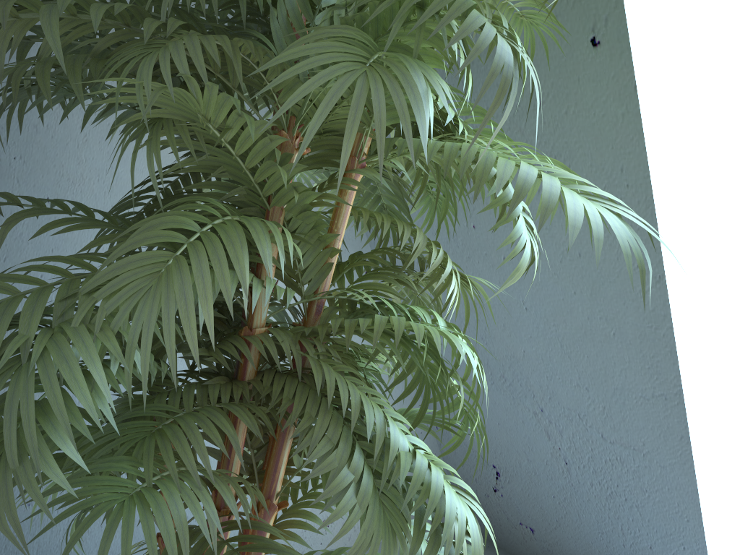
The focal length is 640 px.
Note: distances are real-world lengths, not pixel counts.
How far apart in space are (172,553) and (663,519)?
1765 millimetres

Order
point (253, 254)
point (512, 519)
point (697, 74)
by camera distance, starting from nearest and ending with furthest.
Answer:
1. point (253, 254)
2. point (697, 74)
3. point (512, 519)

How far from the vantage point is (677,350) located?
1.58 metres

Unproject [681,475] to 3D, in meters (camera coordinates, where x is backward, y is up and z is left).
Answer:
(-1.77, -0.55, -0.86)

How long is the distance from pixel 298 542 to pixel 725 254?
4.47 ft

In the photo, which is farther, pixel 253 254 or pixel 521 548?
pixel 521 548

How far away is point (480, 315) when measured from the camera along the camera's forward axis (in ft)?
6.85

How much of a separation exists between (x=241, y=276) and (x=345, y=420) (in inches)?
10.7

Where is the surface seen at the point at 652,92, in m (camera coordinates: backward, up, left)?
(-1.37, 0.40, -0.61)

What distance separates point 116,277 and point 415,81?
0.33 m

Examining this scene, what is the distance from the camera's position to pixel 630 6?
129 centimetres

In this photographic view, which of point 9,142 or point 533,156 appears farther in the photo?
point 9,142

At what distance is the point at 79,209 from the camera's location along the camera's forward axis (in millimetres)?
850

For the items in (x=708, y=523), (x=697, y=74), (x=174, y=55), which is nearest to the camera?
(x=174, y=55)

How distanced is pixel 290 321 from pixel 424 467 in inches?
21.1

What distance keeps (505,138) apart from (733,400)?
4.03 ft

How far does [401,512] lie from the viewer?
2.46 ft

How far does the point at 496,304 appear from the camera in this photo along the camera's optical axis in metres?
2.00

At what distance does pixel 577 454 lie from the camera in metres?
2.06

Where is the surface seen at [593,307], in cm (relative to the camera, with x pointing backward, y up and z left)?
(-171, -8, -60)

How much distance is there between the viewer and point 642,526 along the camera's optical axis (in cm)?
200

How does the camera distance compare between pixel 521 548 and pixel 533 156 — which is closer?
pixel 533 156

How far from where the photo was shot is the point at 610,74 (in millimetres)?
1364
